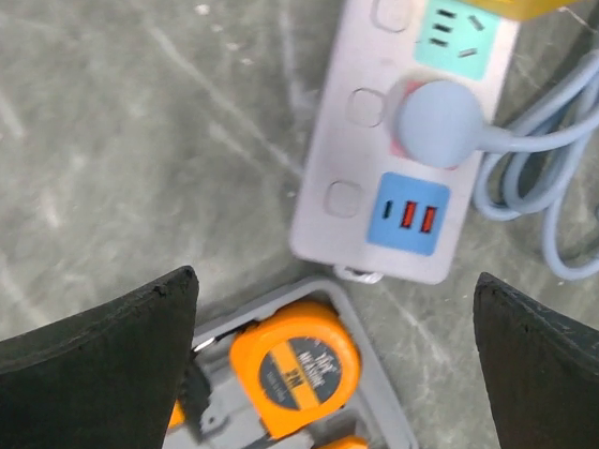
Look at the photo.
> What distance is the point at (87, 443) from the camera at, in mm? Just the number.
92
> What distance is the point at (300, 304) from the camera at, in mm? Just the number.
232
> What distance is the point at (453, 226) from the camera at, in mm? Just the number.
214
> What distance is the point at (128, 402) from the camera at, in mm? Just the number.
107
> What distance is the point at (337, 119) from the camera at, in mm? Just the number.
203
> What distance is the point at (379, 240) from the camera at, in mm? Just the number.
213
